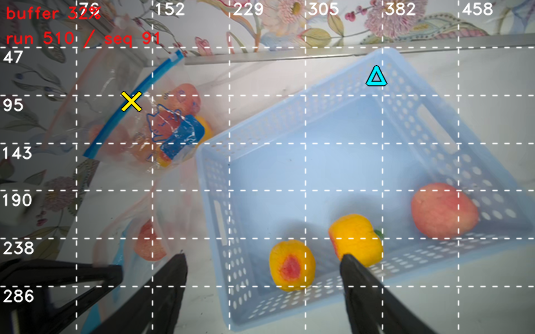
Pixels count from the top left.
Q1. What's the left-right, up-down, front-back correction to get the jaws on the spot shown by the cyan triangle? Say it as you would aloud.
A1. Right by eighteen centimetres, then up by seven centimetres, then forward by twenty-five centimetres.

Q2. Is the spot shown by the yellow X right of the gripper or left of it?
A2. Left.

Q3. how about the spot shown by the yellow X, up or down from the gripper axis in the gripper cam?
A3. Up.

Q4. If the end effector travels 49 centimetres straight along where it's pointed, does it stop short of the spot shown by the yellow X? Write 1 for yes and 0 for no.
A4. 0

